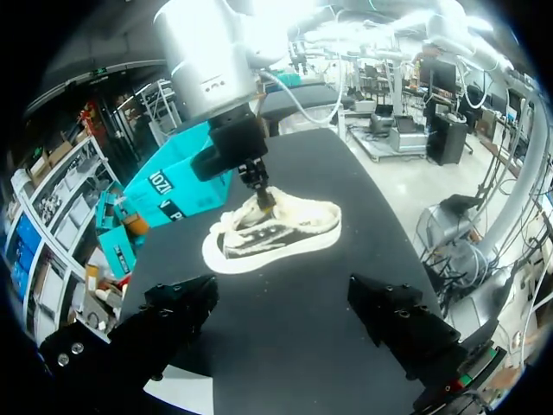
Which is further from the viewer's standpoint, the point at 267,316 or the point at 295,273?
the point at 295,273

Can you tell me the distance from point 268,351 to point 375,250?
0.241 m

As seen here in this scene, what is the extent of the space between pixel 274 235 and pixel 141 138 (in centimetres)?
404.8

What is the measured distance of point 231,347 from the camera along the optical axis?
8.65 inches

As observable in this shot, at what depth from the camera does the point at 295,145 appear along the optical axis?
0.626 metres

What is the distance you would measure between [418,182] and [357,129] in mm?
1227

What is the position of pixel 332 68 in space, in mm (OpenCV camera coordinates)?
(1263, -3657, 3418)

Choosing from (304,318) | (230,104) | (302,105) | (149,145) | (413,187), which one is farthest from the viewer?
(149,145)

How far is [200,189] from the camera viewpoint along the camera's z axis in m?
0.416

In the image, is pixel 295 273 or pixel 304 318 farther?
pixel 295 273

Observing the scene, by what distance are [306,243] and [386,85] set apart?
3677mm

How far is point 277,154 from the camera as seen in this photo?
60.1cm

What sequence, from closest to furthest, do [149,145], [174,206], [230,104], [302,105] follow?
[230,104]
[174,206]
[302,105]
[149,145]

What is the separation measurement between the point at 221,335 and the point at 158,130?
4.106 m

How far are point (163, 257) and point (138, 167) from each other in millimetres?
3289

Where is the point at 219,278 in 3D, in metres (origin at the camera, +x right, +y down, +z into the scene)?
(-0.118, 0.123, 0.316)

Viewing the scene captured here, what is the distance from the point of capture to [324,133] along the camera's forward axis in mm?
665

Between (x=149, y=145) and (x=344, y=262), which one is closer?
(x=344, y=262)

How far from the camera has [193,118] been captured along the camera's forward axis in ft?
0.600

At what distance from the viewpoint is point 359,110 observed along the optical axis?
8.466ft

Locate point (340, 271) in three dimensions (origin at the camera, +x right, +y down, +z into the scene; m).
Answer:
(0.094, 0.095, 0.278)

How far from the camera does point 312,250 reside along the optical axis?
0.317m

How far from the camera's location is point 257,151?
0.754 feet
